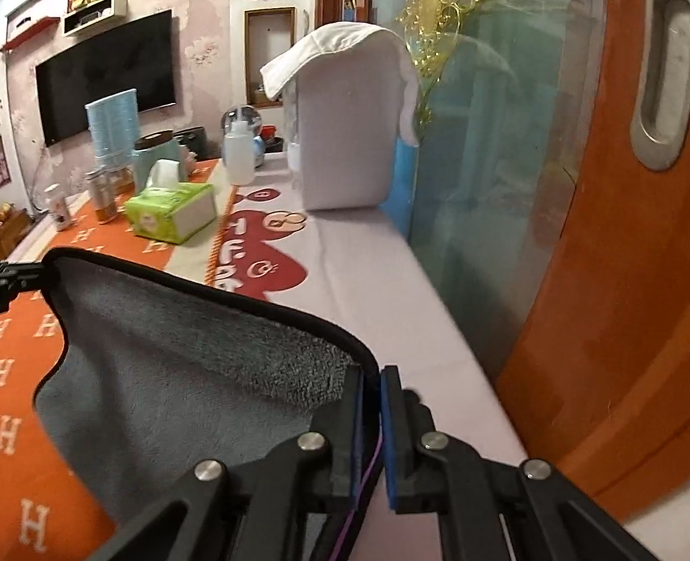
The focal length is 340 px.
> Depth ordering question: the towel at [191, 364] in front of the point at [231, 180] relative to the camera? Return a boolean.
true
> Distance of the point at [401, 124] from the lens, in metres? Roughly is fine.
0.44
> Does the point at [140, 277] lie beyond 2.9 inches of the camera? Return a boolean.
true
